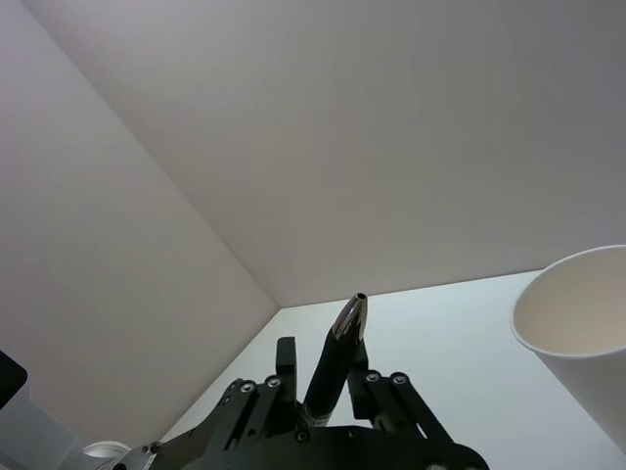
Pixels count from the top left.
<question>Tell me if the spot at pixel (131, 256) is beyond 100 centimeters from the camera.</question>
<answer>no</answer>
<question>how far away is the spot at pixel (315, 243) from the camera in this shot
Tell me briefly.</question>
<answer>Somewhere near 66.5 centimeters.</answer>
<question>Calculate the distance from the spot at pixel (378, 421) to the spot at pixel (131, 256). Tell me briefly.</question>
<answer>I get 69.3 centimeters.</answer>
<question>Please tell me whether the spot at pixel (389, 421) or the spot at pixel (22, 117) is farther from the camera. Tell me briefly.</question>
<answer>It would be the spot at pixel (22, 117).</answer>
<question>8.6 centimeters — is the spot at pixel (378, 421) closer than that to the camera?</question>
<answer>no</answer>
